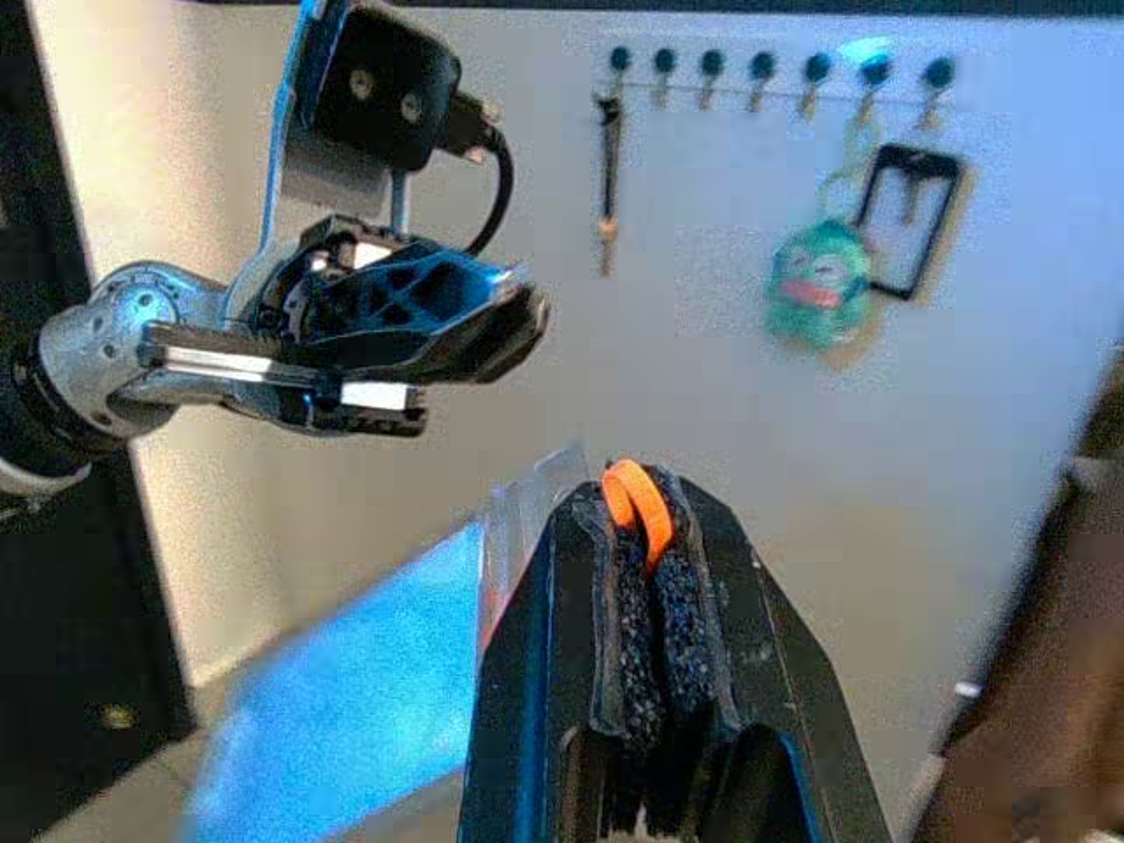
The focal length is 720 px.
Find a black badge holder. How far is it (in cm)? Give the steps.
Location: (915, 183)
Opposite edges: (878, 290), (925, 150)
Size in the image = √((925 - 878)² + (290 - 150)²) = 148 px
Physical size ≈ 10.2 cm
Depth = focal length · physical size / size in the image = 720 · 10.2 / 148 = 49.6 cm
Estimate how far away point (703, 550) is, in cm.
8.4
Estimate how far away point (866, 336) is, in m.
0.553
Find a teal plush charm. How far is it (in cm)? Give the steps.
Location: (821, 271)
Opposite edges: (815, 348), (822, 222)
Size in the image = √((822 - 815)² + (348 - 222)²) = 126 px
Physical size ≈ 9.9 cm
Depth = focal length · physical size / size in the image = 720 · 9.9 / 126 = 56.6 cm
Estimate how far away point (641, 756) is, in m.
0.068
